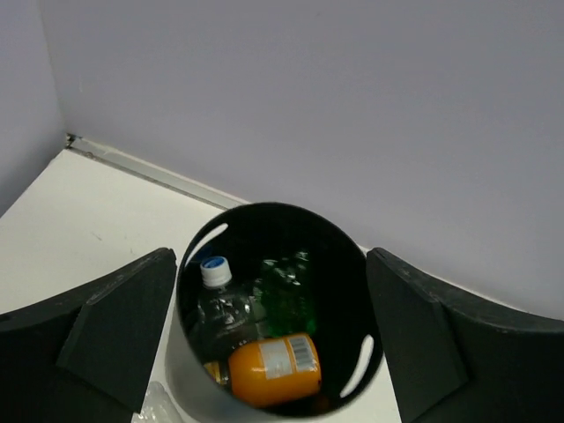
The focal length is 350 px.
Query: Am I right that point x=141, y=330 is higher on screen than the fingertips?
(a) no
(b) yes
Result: a
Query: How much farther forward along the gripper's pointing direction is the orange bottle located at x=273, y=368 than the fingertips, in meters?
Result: 0.015 m
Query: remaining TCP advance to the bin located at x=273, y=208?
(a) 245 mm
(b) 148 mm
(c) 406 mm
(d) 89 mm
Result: b
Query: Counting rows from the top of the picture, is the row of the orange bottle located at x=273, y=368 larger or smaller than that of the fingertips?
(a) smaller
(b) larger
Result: b
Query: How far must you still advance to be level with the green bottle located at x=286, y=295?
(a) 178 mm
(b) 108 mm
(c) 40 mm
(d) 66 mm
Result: b
